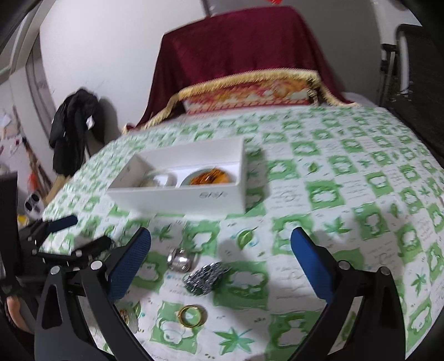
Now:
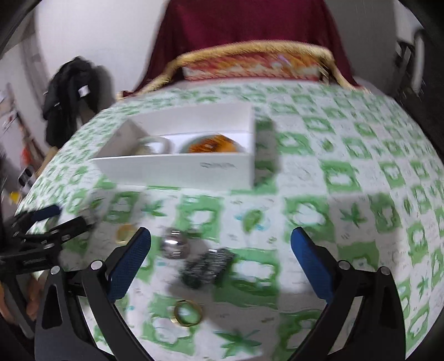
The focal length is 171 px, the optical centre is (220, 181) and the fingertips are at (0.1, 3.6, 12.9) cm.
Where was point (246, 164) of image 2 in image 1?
[239, 192]
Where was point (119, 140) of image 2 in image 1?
[128, 174]
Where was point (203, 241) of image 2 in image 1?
[204, 257]
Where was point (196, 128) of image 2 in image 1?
[195, 162]
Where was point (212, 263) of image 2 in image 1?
[212, 274]
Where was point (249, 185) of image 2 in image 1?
[241, 209]
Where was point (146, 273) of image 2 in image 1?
[156, 285]
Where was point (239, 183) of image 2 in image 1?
[233, 209]
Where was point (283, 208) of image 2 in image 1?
[271, 226]
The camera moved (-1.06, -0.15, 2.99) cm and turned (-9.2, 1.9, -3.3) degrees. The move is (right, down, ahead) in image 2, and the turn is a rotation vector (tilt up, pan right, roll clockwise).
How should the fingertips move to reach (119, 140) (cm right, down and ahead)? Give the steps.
Match in image 1: (128, 174)
Lens distortion: too large to triangulate
Depth ≈ 20.7 cm
Right of the camera ≈ -14.3 cm
Down from the camera ≈ -5.7 cm
Offset = (right, down, depth) − fingertips = (-14.3, -5.7, 20.7) − (0.1, 3.6, 12.9) = (-14.4, -9.3, 7.8) cm
Between the fingers? no
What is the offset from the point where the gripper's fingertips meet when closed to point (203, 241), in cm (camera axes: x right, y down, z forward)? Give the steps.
Match in image 1: (204, 257)
Lens distortion: too large to triangulate
Depth ≈ 13.0 cm
Right of the camera ≈ -1.3 cm
Down from the camera ≈ 4.8 cm
Offset = (right, down, depth) − fingertips = (-1.3, 4.8, 13.0) − (0.1, 3.6, 12.9) = (-1.4, 1.2, 0.1) cm
Between the fingers? maybe
